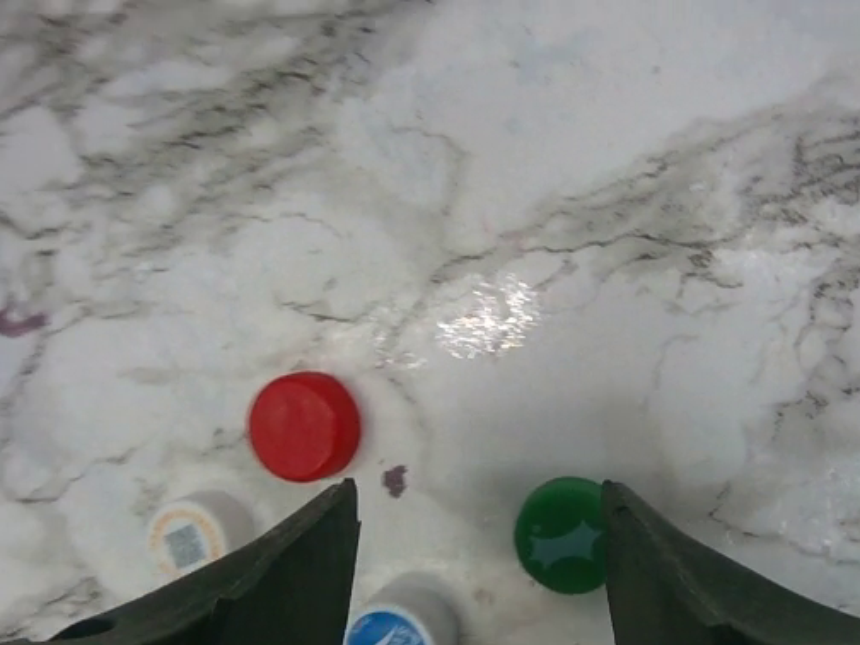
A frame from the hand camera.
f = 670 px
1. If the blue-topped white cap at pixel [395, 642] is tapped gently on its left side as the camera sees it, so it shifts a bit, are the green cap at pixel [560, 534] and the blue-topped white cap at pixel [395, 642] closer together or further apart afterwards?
Closer together.
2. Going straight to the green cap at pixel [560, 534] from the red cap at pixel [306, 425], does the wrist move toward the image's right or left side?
Right.
